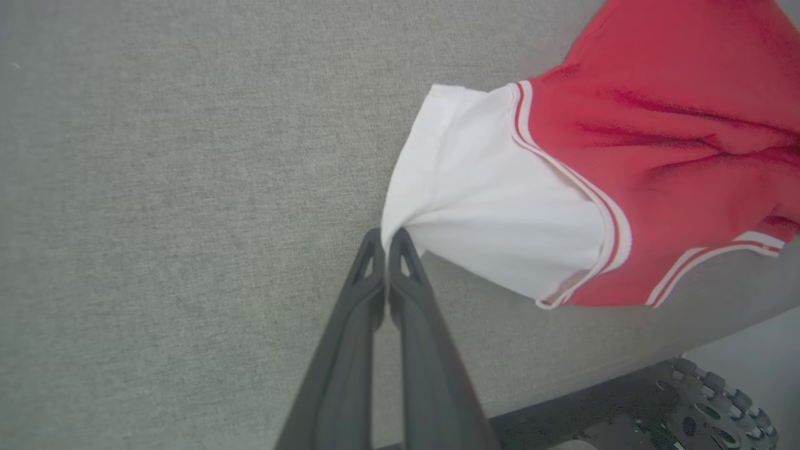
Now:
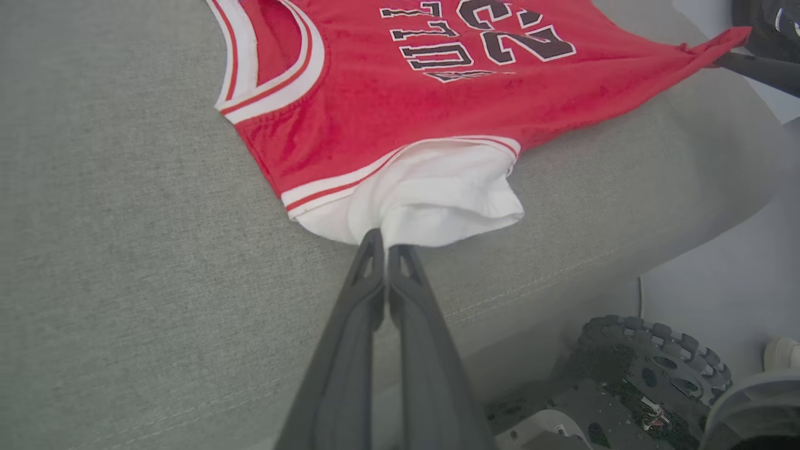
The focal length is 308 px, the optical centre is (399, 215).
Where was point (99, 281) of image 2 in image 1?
[167, 335]
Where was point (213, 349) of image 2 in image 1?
[280, 412]
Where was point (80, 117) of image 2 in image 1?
[141, 135]
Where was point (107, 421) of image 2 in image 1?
out of view
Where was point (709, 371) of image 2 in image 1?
[755, 433]
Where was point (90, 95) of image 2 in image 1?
[152, 106]
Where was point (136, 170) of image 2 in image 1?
[204, 209]
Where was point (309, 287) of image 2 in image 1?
[382, 357]
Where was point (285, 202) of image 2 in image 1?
hidden
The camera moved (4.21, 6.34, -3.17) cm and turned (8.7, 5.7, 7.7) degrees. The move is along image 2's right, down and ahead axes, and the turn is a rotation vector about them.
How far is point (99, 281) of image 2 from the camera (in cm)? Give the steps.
Same point in image 1: (167, 335)
Lens distortion: too large to triangulate
Estimated depth ≈ 16.0 cm
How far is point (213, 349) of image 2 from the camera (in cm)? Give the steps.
Same point in image 1: (280, 412)
Lens distortion: small
With the camera's turn undone = (280, 412) rotated by (-8.7, -5.7, -7.7) degrees = (261, 517)
Parallax in y = 517 − 349 = 168 px
Pixels from centre = 517 − 215 = 302 px
Depth = (focal length × move down − pixels from centre × move ahead) / parallax = (308 × 6.34 − 302 × (-3.17)) / 168 = (1952.72 − (-957.34)) / 168 = 2910.06 / 168 = 17.3 cm
